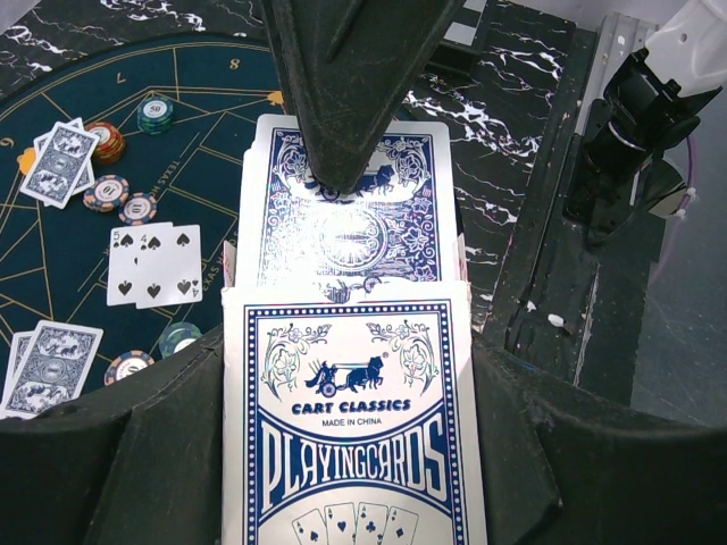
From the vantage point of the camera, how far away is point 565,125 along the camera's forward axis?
1.885 feet

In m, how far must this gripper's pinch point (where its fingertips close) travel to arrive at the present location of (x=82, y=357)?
0.37

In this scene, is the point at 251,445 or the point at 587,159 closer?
the point at 251,445

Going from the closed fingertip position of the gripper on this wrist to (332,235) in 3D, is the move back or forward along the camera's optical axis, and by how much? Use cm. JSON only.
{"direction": "back", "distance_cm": 2.1}

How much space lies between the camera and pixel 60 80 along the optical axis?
54.6cm

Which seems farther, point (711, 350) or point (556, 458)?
point (711, 350)

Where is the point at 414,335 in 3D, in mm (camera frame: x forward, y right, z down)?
(116, 15, 15)

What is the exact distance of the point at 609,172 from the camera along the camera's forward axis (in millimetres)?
516

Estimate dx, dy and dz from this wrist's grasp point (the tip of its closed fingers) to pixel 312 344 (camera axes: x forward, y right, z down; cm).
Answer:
(-3.4, -0.9, 0.0)

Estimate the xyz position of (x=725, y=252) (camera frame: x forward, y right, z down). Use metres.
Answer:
(0.510, 0.429, -0.027)

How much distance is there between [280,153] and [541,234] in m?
0.44

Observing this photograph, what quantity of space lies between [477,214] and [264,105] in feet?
0.96

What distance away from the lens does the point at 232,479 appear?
4.16 inches

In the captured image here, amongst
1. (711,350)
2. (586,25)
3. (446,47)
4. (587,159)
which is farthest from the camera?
(586,25)

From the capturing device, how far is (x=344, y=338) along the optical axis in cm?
11.5

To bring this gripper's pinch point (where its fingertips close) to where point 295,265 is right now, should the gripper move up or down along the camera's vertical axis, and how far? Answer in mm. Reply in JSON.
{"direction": "up", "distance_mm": 21}

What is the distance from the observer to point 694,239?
1.686 feet

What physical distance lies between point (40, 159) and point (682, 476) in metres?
0.60

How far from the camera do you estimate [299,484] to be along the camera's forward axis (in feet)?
0.35

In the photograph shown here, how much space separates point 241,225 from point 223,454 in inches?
2.42

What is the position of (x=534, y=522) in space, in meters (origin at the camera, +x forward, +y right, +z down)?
(0.081, 0.033, 0.045)

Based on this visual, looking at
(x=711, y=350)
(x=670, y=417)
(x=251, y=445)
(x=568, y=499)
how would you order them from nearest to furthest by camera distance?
(x=568, y=499) → (x=251, y=445) → (x=670, y=417) → (x=711, y=350)

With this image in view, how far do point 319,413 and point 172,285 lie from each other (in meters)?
0.38

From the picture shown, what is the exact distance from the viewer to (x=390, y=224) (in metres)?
0.13

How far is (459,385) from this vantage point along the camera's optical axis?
0.11m

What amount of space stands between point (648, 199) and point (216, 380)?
0.58 m

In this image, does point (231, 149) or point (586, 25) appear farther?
point (586, 25)
